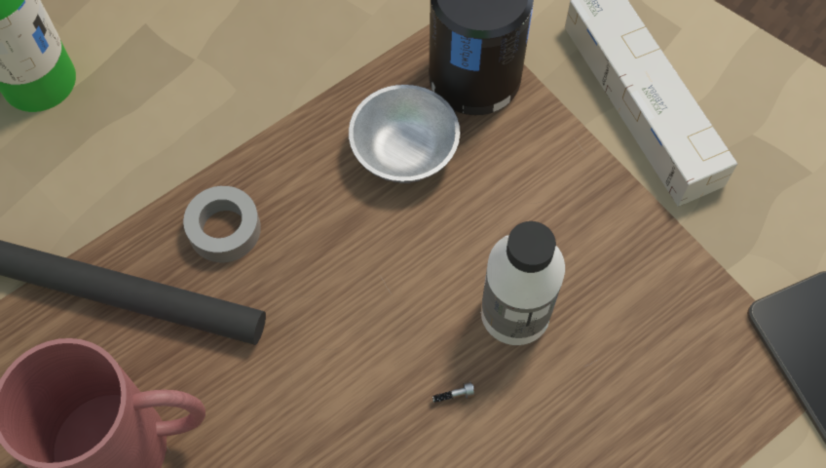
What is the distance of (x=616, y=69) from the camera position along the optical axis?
81.6 cm

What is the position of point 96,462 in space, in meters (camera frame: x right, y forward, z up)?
(-0.187, 0.629, -0.135)

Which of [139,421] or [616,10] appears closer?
[139,421]

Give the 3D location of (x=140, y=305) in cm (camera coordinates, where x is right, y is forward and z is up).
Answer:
(-19.2, 75.2, -5.1)

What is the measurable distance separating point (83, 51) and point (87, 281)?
21.9 cm

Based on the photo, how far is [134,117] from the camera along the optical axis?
0.843 meters

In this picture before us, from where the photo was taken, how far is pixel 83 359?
672 millimetres

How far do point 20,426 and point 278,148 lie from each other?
0.285m

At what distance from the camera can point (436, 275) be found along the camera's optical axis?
0.784 meters

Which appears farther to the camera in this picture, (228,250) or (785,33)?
(785,33)

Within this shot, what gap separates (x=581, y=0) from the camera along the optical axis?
0.844m

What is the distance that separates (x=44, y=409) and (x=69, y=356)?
0.058 metres

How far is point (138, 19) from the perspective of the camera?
88.3 cm

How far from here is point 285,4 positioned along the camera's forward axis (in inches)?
35.00

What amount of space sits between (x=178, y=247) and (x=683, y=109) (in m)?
0.392

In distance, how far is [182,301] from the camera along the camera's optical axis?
2.456ft

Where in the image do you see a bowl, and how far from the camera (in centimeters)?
[404, 133], 83.1 centimeters

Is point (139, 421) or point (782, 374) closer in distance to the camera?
point (139, 421)
